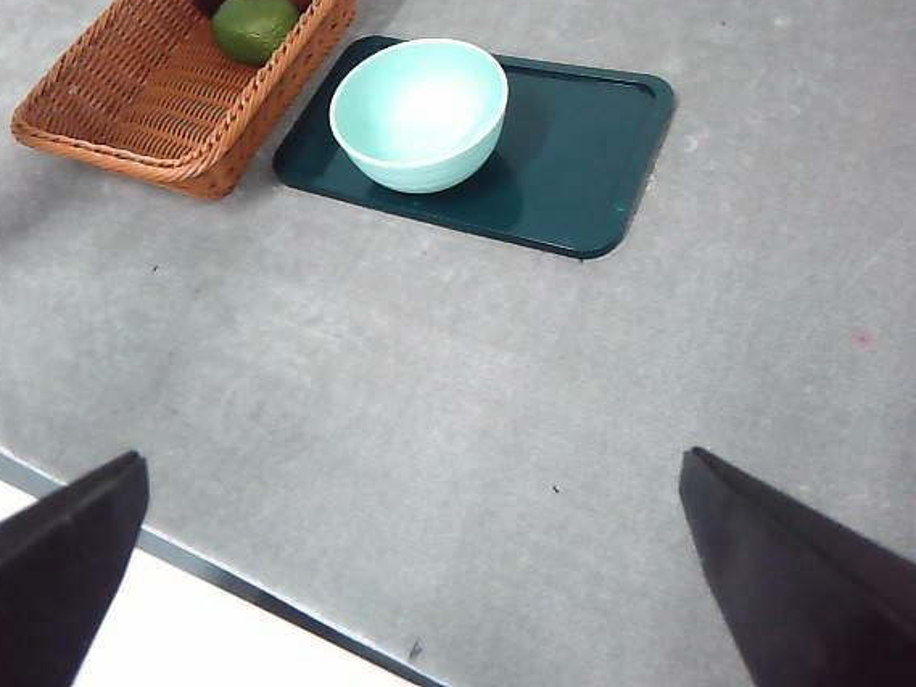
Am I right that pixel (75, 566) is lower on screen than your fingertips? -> yes
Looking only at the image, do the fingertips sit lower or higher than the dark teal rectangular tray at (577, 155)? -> lower
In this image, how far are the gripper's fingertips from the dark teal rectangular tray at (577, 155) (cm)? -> 41.7
